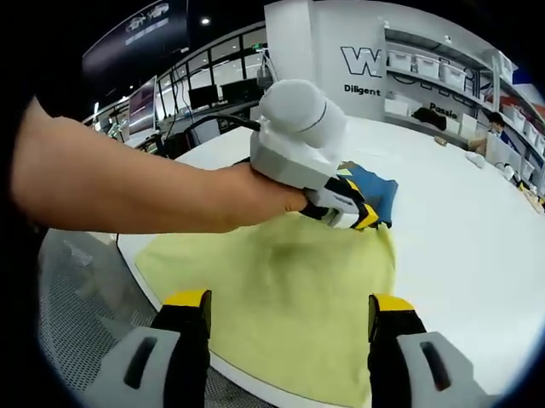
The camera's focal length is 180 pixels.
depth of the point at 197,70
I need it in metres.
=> About 3.227 metres.
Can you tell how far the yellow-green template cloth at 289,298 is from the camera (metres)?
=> Close to 0.178 metres.
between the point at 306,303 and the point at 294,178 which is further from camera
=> The point at 306,303 lies farther out.
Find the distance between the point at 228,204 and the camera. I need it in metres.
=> Somewhere near 0.120 metres.
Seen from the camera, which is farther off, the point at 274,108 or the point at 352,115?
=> The farther one is the point at 352,115.
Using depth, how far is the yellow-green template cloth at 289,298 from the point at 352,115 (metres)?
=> ~2.730 metres
